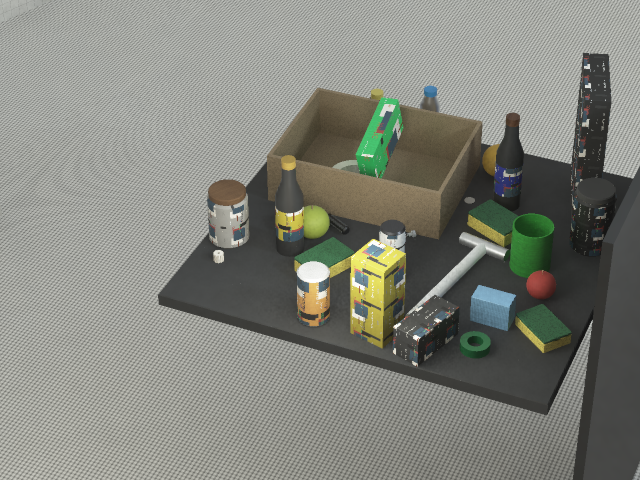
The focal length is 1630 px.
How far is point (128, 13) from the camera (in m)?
5.776
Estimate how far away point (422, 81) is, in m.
5.404
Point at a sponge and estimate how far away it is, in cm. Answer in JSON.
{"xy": [327, 256], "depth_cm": 341.5}
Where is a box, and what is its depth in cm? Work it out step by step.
Pixel: (426, 330)
Endpoints: (396, 354), (456, 306)
Size in pixels = √((456 - 396)² + (354 - 306)²) = 77 px
True size ≈ 15.3 cm
Distance = focal length · true size / size in pixels = 1630 · 15.3 / 77 = 323.9 cm
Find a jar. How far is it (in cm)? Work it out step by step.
Pixel: (592, 215)
Endpoints: (589, 255), (597, 178)
Size in pixels = √((597 - 589)² + (255 - 178)²) = 77 px
True size ≈ 16.4 cm
Distance = focal length · true size / size in pixels = 1630 · 16.4 / 77 = 347.2 cm
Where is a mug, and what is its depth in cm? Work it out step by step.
Pixel: (531, 244)
Endpoints: (529, 275), (534, 214)
Size in pixels = √((534 - 529)² + (275 - 214)²) = 61 px
True size ≈ 13.1 cm
Distance = focal length · true size / size in pixels = 1630 · 13.1 / 61 = 350.0 cm
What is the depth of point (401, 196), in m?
3.489
